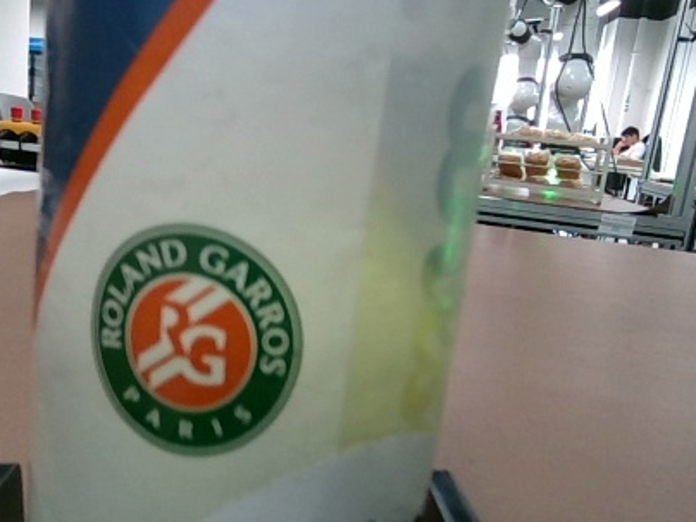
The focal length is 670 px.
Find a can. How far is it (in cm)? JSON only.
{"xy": [278, 18], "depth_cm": 7.6}
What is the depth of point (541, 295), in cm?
66.6
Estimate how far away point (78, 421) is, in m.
0.09
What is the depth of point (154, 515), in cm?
9.2
